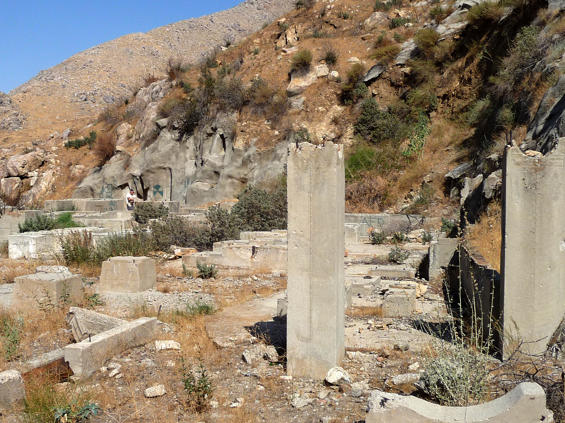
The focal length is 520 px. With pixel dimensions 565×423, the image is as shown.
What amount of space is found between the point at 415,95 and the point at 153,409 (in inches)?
838

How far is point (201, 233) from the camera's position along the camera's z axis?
15373 millimetres

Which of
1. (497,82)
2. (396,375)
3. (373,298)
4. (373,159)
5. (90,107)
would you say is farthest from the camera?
(90,107)

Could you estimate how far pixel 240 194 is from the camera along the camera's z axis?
21.5 metres

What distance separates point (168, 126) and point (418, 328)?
23.6 meters

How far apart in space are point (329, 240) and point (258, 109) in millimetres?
22007

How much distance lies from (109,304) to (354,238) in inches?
307

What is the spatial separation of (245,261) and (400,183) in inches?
400

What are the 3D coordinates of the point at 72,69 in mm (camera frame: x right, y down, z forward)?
(-25491, -17268, 62300)

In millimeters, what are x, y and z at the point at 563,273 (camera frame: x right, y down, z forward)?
(2981, 661, 5680)

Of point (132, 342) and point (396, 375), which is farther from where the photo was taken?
point (132, 342)

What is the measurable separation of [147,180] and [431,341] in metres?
24.0

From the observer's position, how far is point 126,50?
66.3 m

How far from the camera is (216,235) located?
50.6 ft

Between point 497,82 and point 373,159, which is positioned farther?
point 373,159

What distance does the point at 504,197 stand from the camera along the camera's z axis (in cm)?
571

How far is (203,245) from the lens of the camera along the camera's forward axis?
15150mm

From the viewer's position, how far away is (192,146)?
1092 inches

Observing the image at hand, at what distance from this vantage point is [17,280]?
838cm

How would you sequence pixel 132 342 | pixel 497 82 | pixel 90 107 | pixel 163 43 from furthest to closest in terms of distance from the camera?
pixel 163 43 → pixel 90 107 → pixel 497 82 → pixel 132 342

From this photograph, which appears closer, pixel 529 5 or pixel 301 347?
pixel 301 347

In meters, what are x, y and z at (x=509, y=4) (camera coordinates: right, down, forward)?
(8.68, -7.95, 20.38)

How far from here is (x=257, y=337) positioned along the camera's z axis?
695 cm
